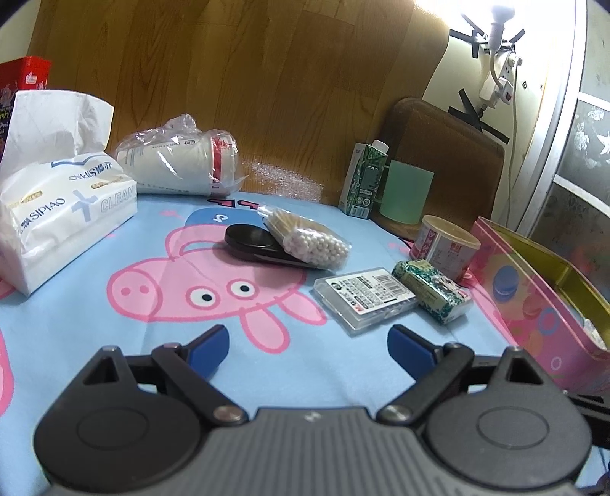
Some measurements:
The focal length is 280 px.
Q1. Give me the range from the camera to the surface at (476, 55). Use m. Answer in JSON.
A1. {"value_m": 0.42}

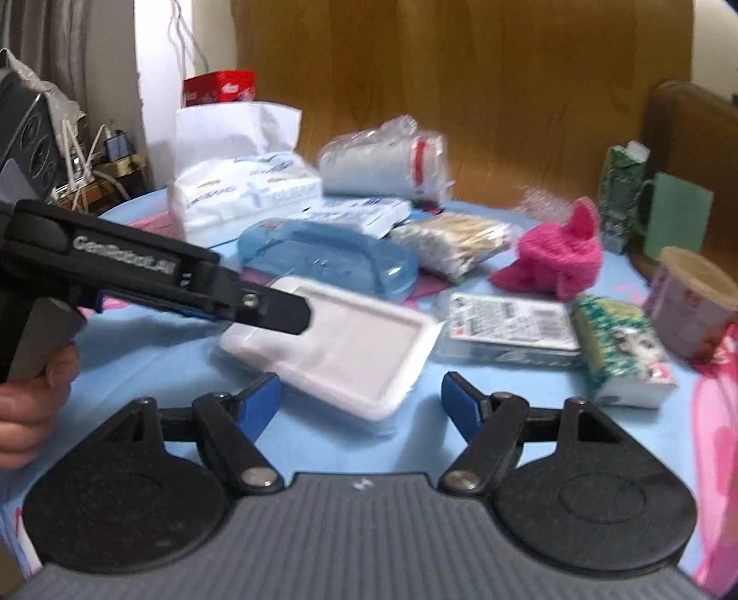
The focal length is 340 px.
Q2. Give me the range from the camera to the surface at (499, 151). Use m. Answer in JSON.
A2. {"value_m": 0.41}

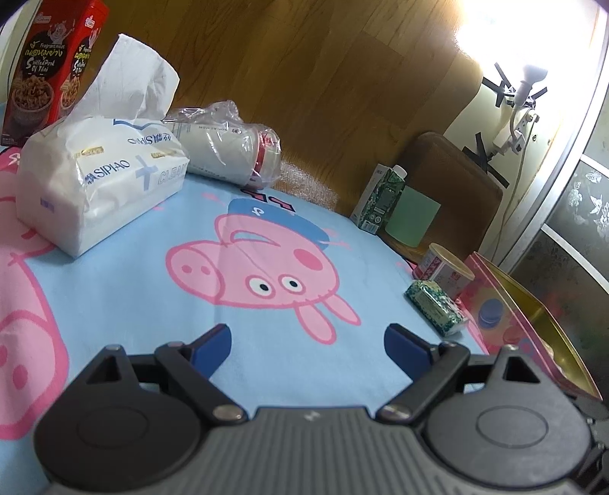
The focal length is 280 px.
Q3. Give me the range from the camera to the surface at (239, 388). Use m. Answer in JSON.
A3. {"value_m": 0.14}

